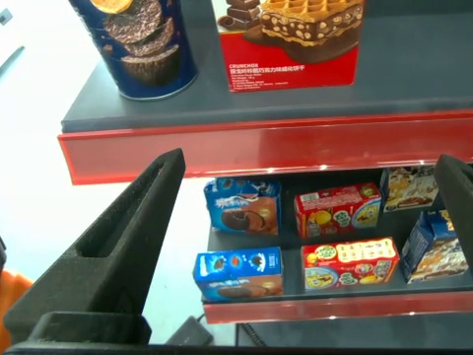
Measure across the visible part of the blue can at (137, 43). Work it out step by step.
Physical size ~ 6.1 cm
Edge pixels: (99, 53), (183, 32)
Apparent size = sqrt((183 - 99)**2 + (53 - 32)**2) = 87 px
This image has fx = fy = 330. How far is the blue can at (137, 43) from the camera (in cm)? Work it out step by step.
Depth = focal length * physical size / apparent size = 330 * 6.1 / 87 = 23.1 cm
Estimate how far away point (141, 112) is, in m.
0.242
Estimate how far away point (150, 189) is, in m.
0.103
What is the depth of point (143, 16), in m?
0.209
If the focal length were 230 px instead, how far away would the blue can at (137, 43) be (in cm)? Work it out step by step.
Depth = focal length * physical size / apparent size = 230 * 6.1 / 87 = 16.1 cm
